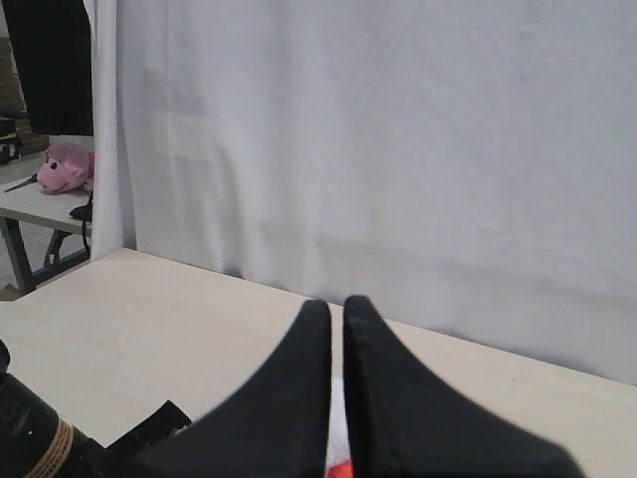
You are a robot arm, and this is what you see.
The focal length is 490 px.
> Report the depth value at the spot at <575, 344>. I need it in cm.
68.6
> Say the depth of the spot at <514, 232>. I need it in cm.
67.7
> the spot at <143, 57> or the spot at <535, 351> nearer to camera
spot at <535, 351>
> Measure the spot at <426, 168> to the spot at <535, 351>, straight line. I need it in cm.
30.7
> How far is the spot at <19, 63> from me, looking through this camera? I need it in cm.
116.1
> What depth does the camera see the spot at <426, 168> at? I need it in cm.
70.3
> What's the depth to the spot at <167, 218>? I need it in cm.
93.7
